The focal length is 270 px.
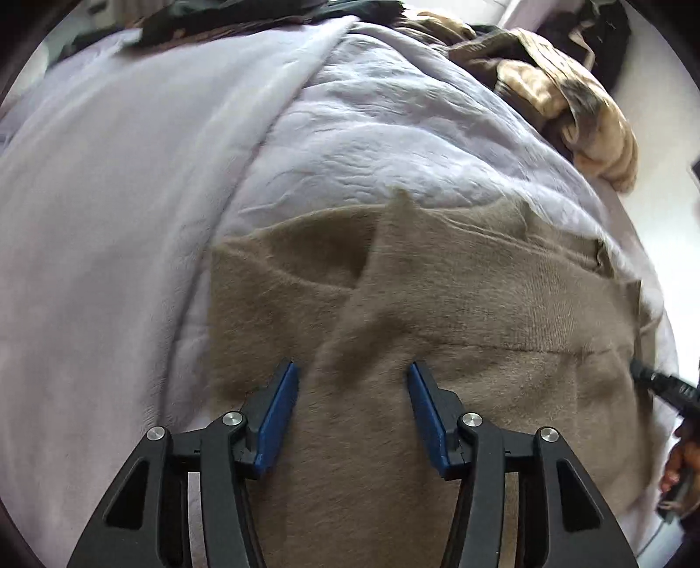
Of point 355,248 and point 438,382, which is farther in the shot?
point 355,248

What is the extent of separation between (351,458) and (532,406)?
0.333 ft

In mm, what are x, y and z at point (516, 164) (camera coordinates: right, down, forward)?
(173, -140, 221)

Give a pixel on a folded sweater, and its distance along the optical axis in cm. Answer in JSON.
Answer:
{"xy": [481, 306], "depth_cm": 13.2}

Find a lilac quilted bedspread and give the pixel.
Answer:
[109, 218]

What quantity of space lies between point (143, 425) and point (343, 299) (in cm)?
11.7

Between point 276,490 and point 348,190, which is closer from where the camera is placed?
point 276,490

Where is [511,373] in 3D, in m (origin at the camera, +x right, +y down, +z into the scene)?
(0.082, 0.039, 0.118)

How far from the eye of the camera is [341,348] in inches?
4.43

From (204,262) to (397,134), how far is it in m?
0.177

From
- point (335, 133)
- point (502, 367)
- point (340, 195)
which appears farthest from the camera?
point (335, 133)

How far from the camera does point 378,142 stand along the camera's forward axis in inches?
7.08

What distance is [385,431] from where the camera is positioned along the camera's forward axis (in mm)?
101

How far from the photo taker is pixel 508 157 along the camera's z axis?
221 mm

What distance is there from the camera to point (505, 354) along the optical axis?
12.3cm

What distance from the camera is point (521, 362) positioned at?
4.80 inches

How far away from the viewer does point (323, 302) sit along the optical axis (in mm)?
124

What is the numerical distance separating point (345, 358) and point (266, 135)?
16.8 cm

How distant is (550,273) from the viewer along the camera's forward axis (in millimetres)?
155
